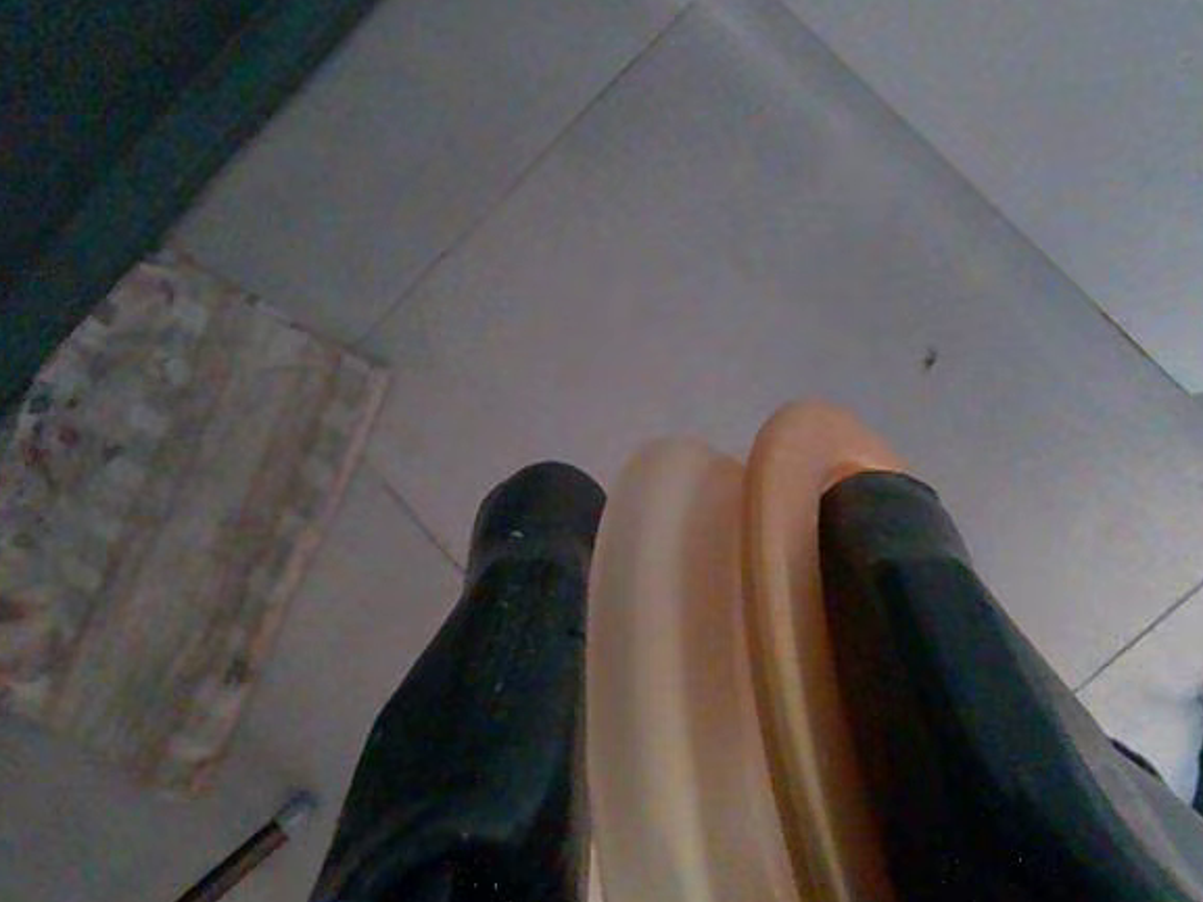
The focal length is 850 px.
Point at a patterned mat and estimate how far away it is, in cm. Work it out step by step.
Pixel: (163, 525)
Edges: (47, 725), (241, 290)
Size in pixels = √((241 − 47)² + (725 − 290)²) = 476 px
True size ≈ 41.7 cm
Depth = focal length × true size ÷ size in pixels = 850 × 41.7 ÷ 476 = 74.5 cm
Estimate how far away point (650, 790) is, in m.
0.061
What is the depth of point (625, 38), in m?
0.668
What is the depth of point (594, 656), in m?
0.068
